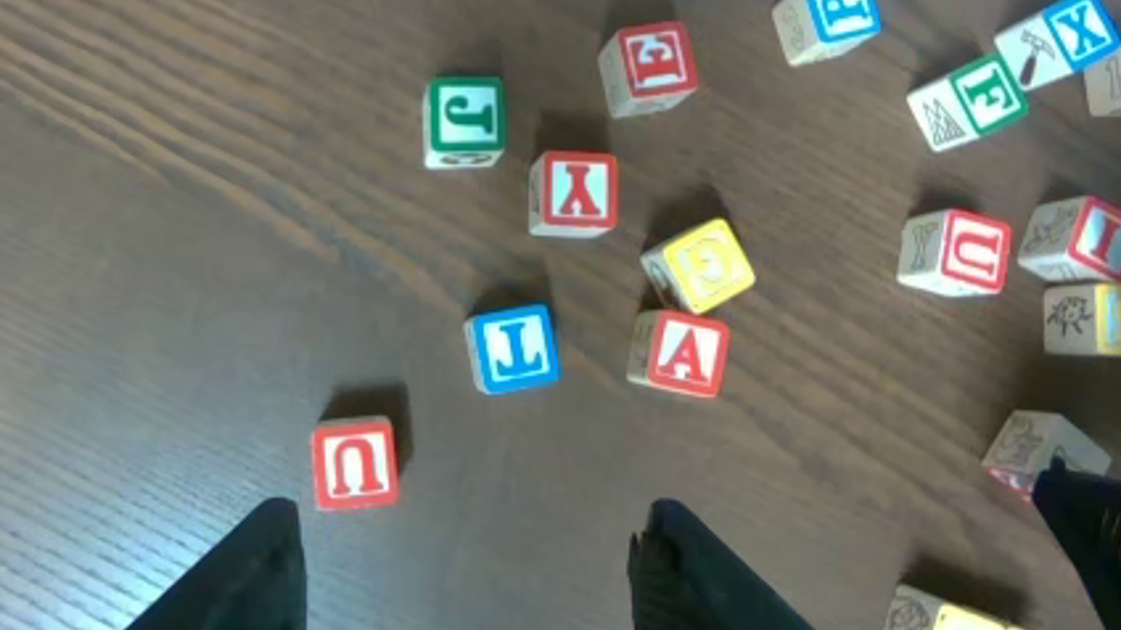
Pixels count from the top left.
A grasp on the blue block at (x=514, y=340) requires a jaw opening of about 1.3 in.
